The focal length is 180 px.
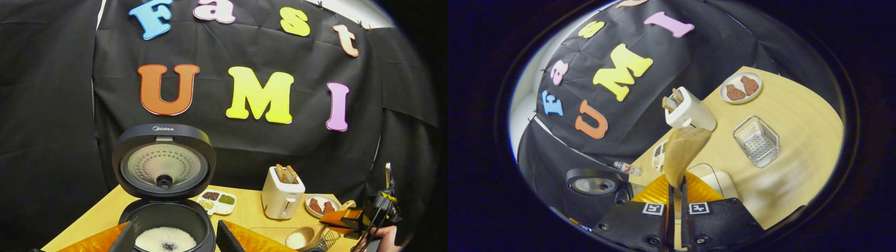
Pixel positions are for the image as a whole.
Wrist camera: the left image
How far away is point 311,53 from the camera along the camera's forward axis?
2.675 ft

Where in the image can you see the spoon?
(301, 237)

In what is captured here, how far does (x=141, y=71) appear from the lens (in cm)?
81.8

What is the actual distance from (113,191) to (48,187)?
37.5cm

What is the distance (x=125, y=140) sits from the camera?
28.0cm

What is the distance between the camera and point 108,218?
1.400 feet

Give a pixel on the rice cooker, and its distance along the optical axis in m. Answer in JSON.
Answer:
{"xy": [166, 244], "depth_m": 0.346}

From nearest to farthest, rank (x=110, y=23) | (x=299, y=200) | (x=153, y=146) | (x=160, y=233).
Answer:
(x=153, y=146)
(x=160, y=233)
(x=299, y=200)
(x=110, y=23)

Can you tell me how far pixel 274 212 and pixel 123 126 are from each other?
852 millimetres

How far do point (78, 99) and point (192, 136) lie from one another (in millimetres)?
776

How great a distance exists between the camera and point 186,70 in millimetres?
848

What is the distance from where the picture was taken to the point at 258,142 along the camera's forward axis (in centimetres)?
89.6

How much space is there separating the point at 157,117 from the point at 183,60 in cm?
36.4

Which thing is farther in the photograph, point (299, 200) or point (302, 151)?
point (302, 151)

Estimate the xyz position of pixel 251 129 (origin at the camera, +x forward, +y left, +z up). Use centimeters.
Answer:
(89.4, -14.1, -2.1)

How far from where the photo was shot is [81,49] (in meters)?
0.623

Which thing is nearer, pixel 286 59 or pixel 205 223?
pixel 205 223

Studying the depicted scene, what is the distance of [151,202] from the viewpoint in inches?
15.28

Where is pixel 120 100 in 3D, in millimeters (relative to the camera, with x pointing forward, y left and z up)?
(813, 526, 166)
